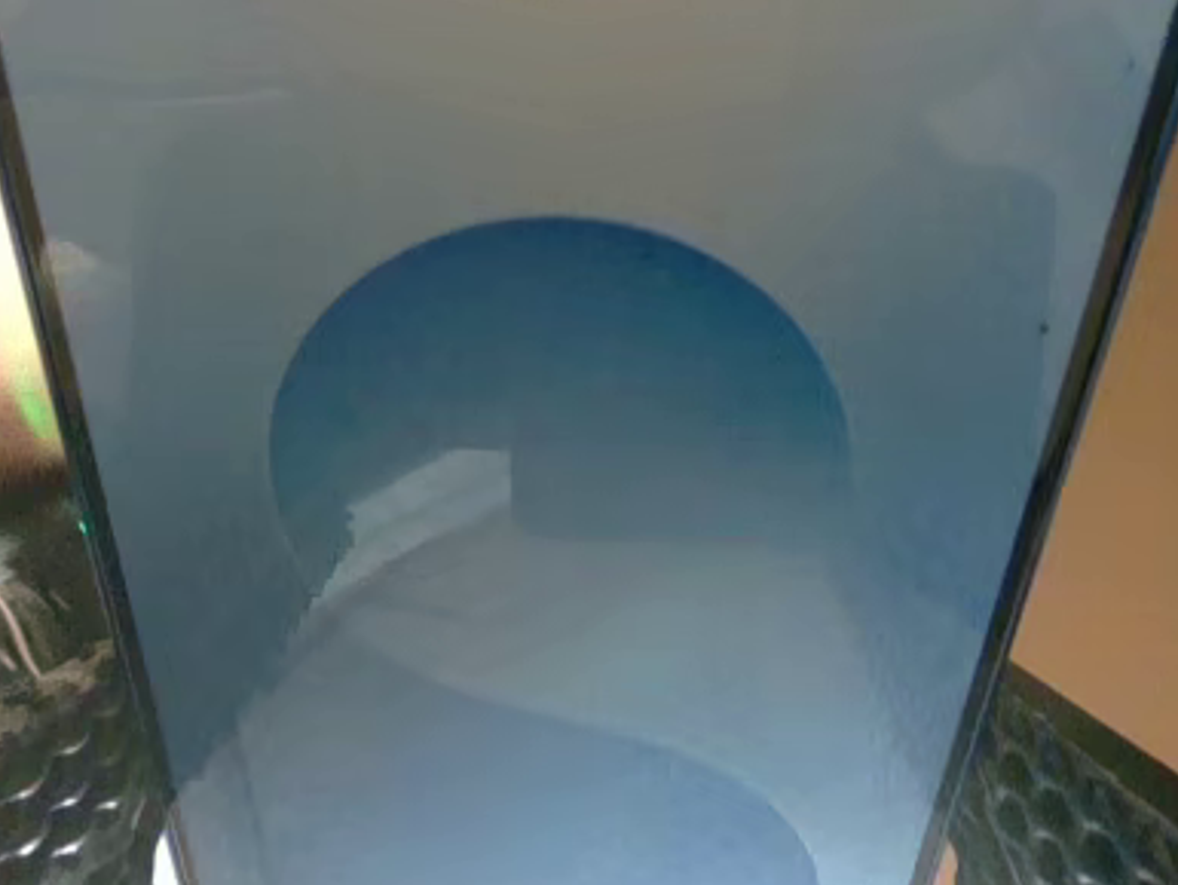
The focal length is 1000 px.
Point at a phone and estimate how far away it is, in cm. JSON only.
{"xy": [582, 133], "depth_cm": 6.2}
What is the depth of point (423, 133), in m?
0.06
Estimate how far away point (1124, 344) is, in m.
0.75
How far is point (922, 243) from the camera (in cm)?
6.5
